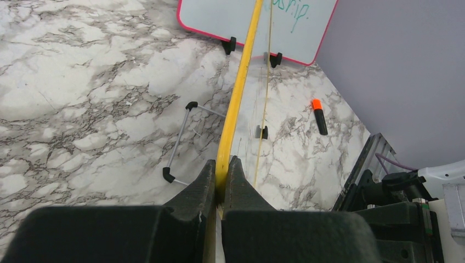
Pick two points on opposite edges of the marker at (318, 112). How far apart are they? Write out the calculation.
Actual size ≈ 10.6 cm
Endpoints: (315, 99), (324, 135)
Size in pixels = √((324 - 315)² + (135 - 99)²) = 37 px
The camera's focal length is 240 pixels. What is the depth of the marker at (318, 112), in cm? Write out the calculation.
Depth = focal length · actual size / size in pixels = 240 · 10.6 / 37 = 68.8 cm
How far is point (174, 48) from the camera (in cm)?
47.3
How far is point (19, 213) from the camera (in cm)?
25.1
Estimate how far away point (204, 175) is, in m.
0.11
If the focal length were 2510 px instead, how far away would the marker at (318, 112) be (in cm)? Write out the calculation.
Depth = focal length · actual size / size in pixels = 2510 · 10.6 / 37 = 719.1 cm
